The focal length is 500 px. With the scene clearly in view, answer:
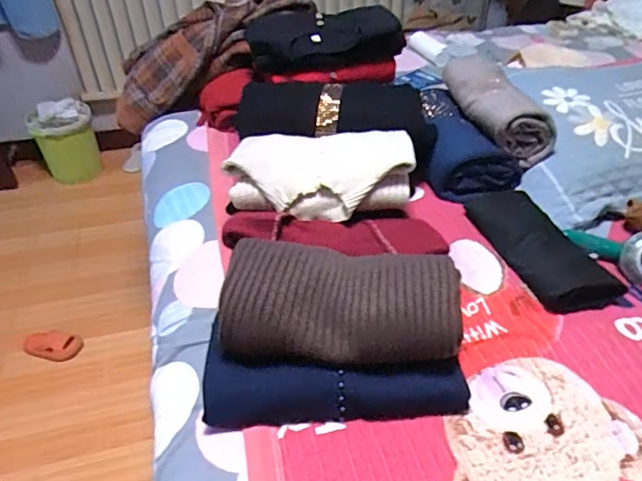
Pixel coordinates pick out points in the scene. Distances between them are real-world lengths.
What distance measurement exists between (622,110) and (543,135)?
22.9 cm

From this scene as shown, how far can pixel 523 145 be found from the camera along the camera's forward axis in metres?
0.805

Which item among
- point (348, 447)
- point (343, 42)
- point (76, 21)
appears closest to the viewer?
point (348, 447)

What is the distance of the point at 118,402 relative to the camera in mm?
1369

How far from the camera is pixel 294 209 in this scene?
686mm

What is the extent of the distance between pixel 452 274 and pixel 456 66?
0.516 m

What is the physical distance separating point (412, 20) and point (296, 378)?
206.7 centimetres

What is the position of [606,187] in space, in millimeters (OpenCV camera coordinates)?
(463, -86, 804)

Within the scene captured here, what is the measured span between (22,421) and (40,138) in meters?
1.081

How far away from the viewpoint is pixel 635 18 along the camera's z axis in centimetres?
138.0

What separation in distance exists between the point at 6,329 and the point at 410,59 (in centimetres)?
140.7

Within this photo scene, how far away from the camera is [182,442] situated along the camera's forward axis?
0.545m

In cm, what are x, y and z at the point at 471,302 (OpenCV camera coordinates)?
(19.4, 8.1, 64.5)

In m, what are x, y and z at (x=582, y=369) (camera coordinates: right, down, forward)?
(0.299, 0.147, 0.566)

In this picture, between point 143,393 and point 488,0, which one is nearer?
point 143,393

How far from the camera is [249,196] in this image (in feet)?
2.295

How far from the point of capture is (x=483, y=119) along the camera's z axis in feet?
2.660

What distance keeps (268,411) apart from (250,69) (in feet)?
2.141

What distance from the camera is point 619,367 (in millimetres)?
570

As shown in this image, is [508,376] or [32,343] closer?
[508,376]

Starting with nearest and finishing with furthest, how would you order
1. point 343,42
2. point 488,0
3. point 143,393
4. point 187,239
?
point 187,239, point 343,42, point 143,393, point 488,0

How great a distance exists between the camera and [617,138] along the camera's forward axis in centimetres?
84.1

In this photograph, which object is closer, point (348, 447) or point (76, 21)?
point (348, 447)
